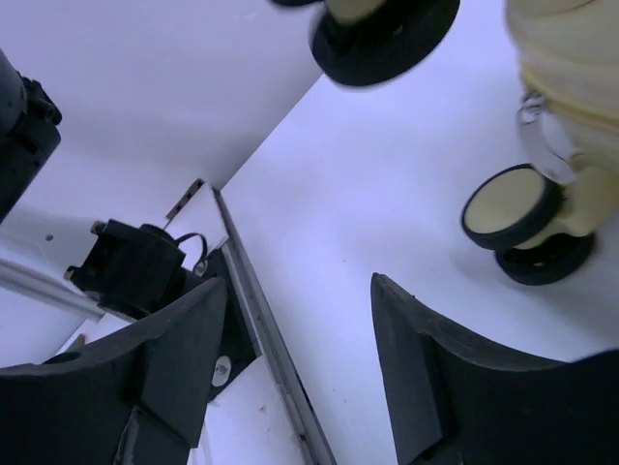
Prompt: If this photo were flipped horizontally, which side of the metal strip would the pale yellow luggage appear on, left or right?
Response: left

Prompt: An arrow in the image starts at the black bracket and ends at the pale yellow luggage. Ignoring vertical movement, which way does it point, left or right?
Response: right

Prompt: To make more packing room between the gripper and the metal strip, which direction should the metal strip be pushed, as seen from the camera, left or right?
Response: left

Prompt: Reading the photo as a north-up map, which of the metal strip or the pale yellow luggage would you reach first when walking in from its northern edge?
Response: the pale yellow luggage

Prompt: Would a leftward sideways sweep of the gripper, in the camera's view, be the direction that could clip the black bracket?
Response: yes

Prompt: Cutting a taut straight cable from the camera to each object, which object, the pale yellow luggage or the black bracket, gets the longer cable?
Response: the black bracket

